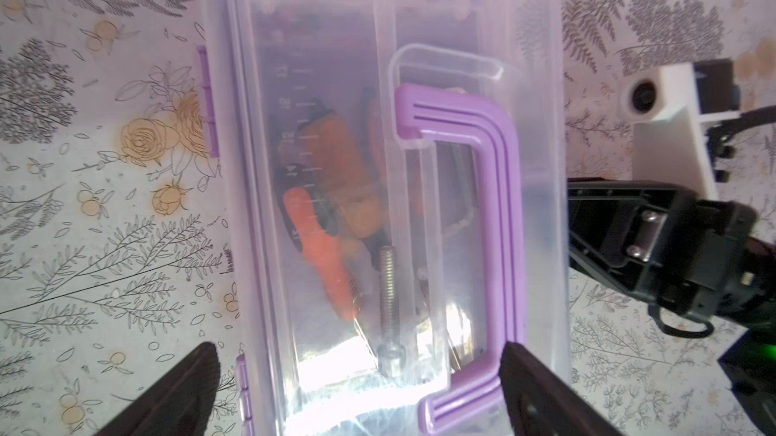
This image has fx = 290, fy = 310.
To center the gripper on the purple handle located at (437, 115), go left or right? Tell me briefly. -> That's right.
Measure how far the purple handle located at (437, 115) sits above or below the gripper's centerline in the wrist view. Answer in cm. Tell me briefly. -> Go 6.1 cm up.
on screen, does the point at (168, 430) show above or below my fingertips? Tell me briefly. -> In the image, the point at (168, 430) is below the fingertips.
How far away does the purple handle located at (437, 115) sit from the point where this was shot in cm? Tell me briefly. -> Approximately 11.7 cm.
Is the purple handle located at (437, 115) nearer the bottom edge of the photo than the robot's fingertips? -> No.
